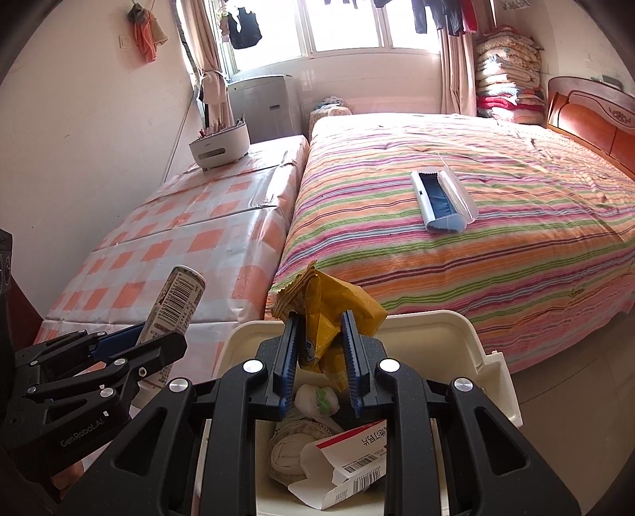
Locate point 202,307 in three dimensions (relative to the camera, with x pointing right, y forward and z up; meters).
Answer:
(-0.130, 0.249, -0.052)

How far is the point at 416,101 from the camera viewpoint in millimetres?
2080

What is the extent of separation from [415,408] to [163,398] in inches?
3.01

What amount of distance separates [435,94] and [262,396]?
2980mm

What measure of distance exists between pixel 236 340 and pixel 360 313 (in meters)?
0.133

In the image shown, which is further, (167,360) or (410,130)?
(410,130)

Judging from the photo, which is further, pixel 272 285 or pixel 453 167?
pixel 453 167

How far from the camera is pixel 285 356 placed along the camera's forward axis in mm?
85

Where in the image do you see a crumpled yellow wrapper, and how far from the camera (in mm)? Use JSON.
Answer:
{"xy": [333, 306], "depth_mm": 114}

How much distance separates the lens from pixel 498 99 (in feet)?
4.603

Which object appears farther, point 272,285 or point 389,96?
point 389,96

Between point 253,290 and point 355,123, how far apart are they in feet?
3.227

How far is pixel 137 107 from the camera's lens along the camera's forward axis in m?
0.754

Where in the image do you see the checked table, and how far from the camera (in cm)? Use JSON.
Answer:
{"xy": [199, 238], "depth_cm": 37.6}

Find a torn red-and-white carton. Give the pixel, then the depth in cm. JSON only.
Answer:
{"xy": [345, 464], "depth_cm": 15.0}

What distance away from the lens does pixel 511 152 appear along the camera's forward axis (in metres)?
0.520

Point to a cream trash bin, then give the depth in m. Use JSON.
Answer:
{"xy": [490, 357], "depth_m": 0.143}

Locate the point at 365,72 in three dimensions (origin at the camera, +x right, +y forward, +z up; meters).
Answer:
(0.491, 1.945, 1.958)

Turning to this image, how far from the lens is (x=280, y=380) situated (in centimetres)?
7.5

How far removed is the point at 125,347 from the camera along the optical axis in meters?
0.119

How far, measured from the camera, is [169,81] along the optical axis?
942 millimetres
